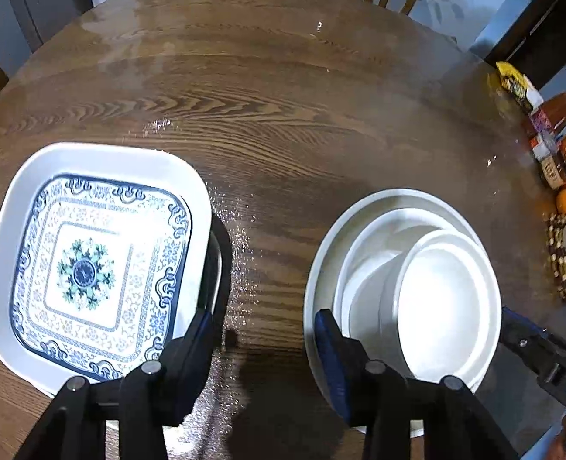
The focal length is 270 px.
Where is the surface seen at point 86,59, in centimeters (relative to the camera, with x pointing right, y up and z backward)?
(-24.0, 22.2, -21.5)

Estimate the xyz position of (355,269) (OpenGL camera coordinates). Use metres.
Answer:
(0.034, -0.019, -0.123)

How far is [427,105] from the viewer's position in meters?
0.28

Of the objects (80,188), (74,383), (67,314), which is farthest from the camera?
(80,188)

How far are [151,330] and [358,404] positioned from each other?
0.372ft

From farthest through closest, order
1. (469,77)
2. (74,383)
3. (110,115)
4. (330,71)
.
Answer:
1. (469,77)
2. (330,71)
3. (110,115)
4. (74,383)

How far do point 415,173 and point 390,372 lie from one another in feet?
0.69

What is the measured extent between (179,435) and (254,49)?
14.15 inches

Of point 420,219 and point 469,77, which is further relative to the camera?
point 469,77

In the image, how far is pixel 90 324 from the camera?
4.59 inches

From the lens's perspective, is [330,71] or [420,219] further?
[330,71]

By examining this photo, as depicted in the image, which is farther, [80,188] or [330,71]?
[330,71]

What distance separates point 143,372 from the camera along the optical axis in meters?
0.07

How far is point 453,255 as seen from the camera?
4.82 inches

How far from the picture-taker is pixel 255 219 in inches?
7.23

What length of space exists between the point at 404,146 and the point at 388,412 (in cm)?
24.5

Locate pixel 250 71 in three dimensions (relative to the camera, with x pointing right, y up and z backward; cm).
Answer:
(-3.0, 16.0, -23.5)

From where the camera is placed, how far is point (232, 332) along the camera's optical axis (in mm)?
156

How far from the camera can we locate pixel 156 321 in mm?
128

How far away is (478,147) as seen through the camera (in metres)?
0.28

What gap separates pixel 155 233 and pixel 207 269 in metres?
0.04

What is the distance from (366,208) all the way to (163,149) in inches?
6.13

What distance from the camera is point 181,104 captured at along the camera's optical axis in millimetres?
207
